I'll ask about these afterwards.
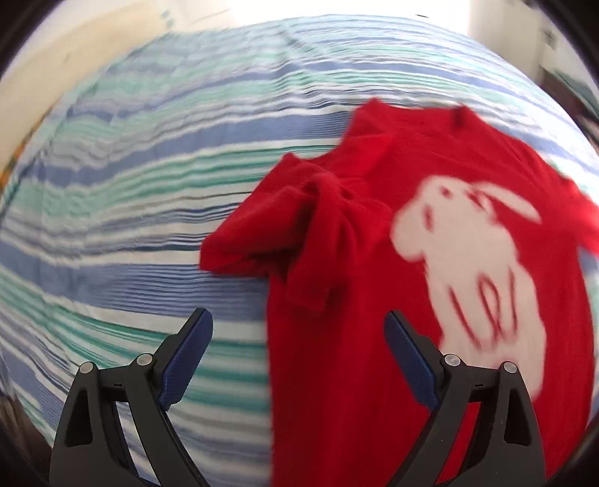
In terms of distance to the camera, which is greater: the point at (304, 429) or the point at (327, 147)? the point at (327, 147)
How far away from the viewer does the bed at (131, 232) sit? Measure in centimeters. 17.7 centimeters
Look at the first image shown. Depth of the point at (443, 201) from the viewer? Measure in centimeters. 13.8 centimeters
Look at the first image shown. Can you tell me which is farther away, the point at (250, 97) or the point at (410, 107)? the point at (250, 97)
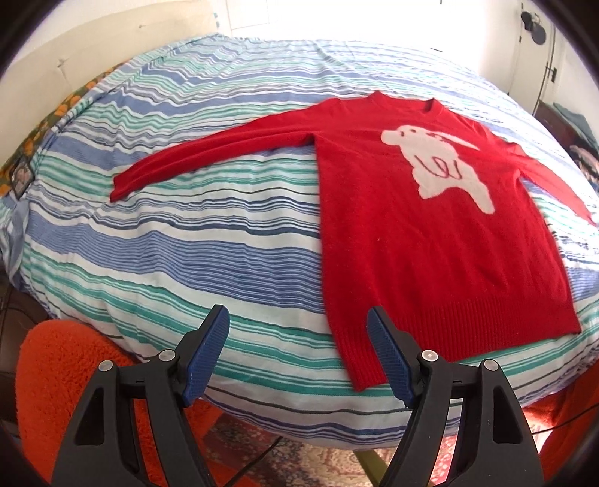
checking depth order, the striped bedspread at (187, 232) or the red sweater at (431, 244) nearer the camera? the red sweater
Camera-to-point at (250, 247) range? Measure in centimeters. 20.1 centimeters
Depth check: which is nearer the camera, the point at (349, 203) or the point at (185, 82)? the point at (349, 203)
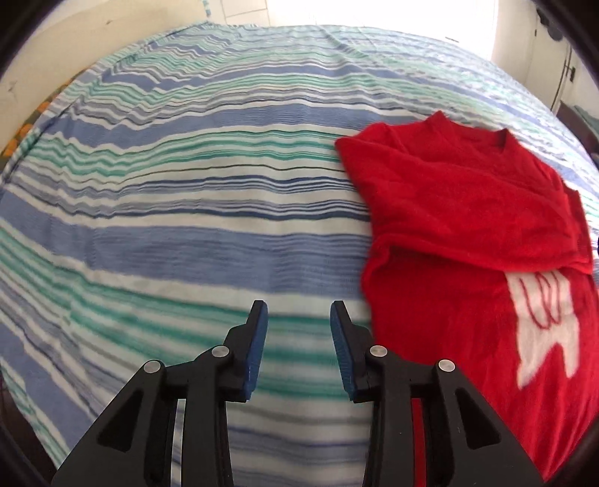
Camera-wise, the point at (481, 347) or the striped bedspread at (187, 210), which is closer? the point at (481, 347)
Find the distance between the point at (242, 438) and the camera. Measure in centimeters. 9.5 centimeters
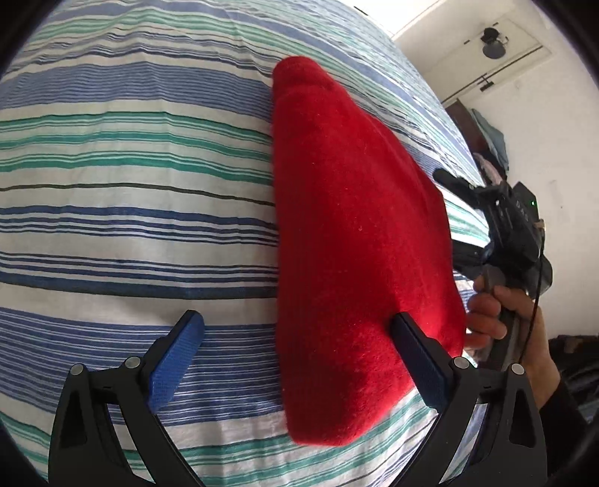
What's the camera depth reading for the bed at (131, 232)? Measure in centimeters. 9.1 centimeters
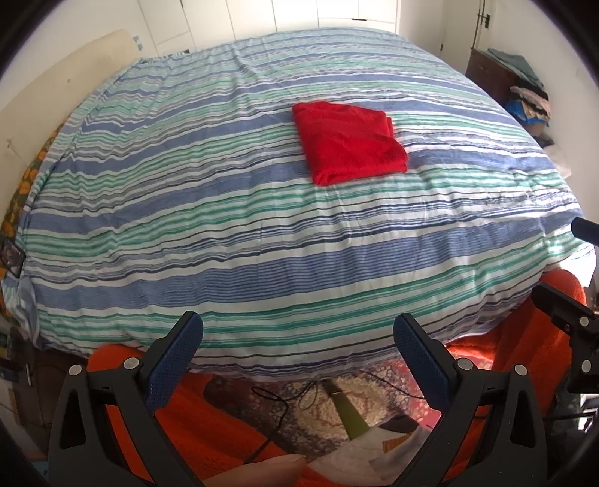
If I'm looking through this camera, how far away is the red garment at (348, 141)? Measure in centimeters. 39.0 centimeters
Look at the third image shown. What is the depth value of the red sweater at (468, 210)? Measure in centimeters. 15.0 centimeters
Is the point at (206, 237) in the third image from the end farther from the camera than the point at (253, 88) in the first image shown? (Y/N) N
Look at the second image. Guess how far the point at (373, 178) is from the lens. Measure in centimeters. 23.8 centimeters
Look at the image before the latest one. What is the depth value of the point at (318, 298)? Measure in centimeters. 10.0 centimeters
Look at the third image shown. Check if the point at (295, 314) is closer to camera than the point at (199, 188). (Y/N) Y
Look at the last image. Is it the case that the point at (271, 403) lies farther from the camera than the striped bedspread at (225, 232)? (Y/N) Y
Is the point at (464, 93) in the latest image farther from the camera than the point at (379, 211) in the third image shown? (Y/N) Y
